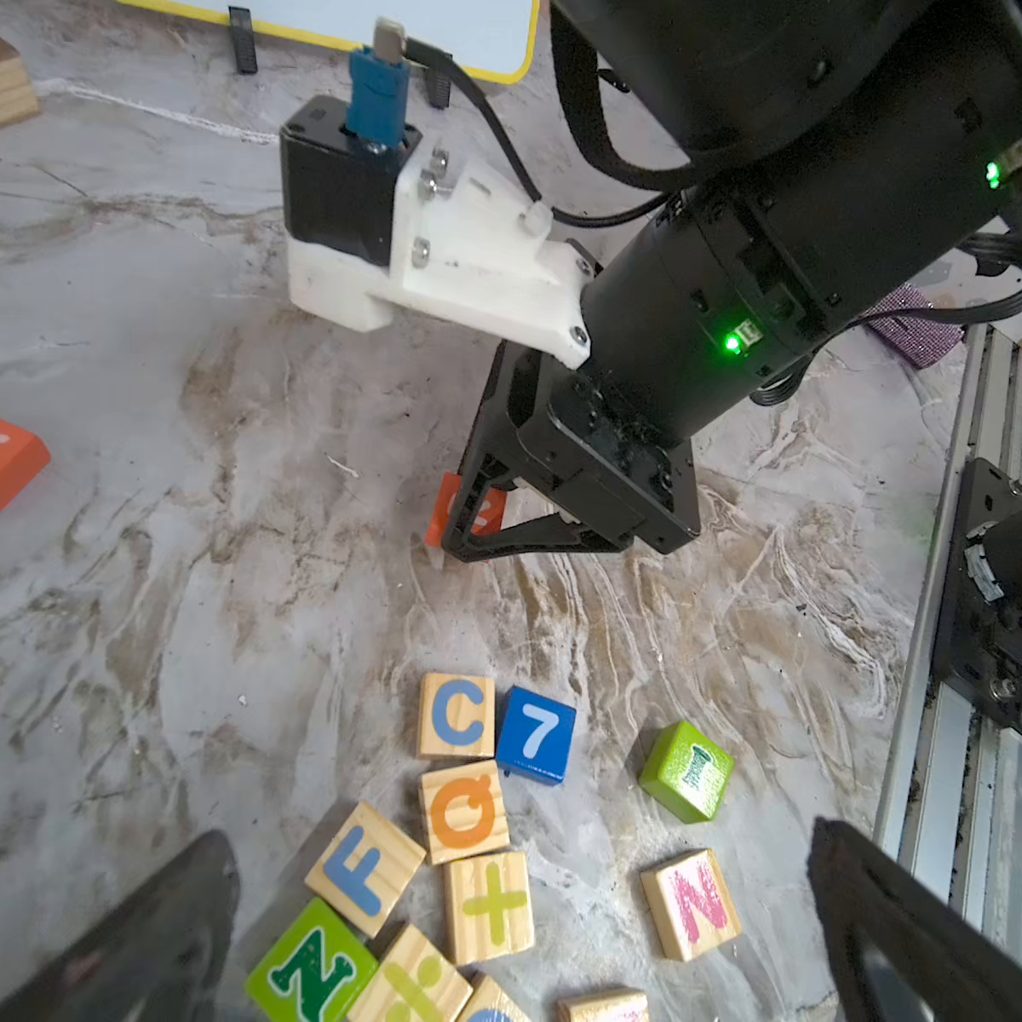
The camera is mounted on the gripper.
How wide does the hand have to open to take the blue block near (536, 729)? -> around 3.0 cm
